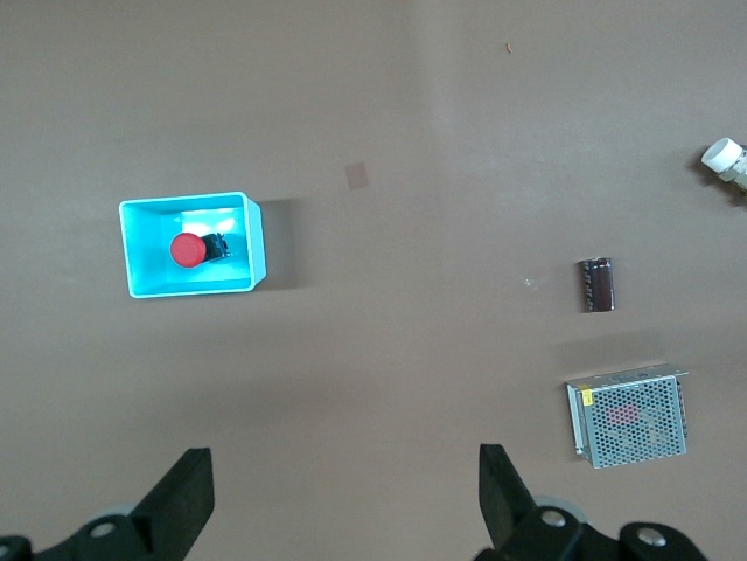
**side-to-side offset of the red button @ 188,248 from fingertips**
left: 19.4 centimeters

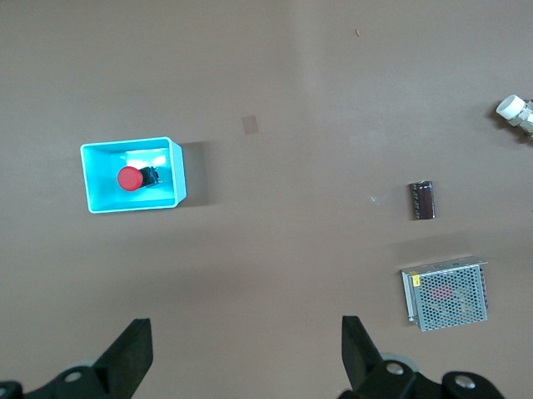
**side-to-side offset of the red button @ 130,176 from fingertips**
left: 20.1 centimeters

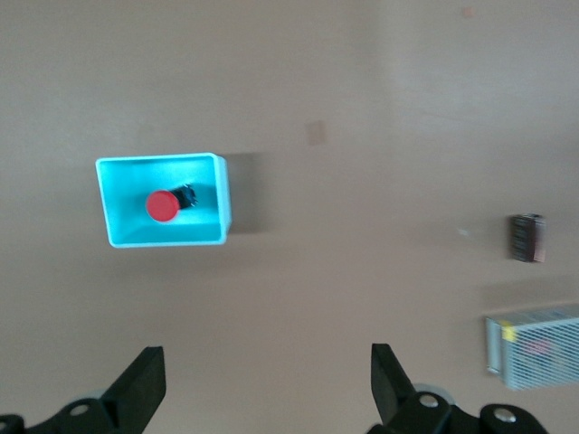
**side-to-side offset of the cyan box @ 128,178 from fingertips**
left: 20.7 centimeters

